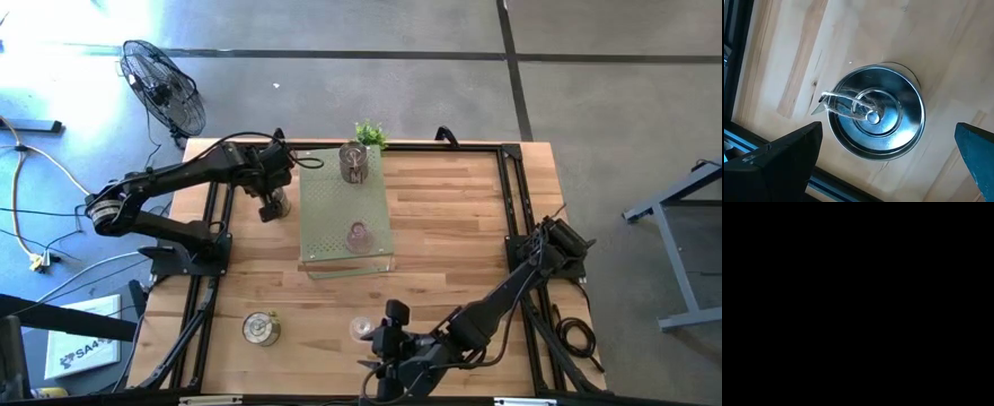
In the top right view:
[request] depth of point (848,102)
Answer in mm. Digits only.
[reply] 144
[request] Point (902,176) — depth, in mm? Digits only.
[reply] 240
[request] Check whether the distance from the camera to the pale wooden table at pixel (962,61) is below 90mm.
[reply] no
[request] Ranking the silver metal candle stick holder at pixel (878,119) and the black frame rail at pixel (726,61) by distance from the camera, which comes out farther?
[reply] black frame rail
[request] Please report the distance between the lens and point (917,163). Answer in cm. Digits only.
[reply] 23.1
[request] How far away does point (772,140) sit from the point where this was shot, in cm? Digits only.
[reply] 28.9
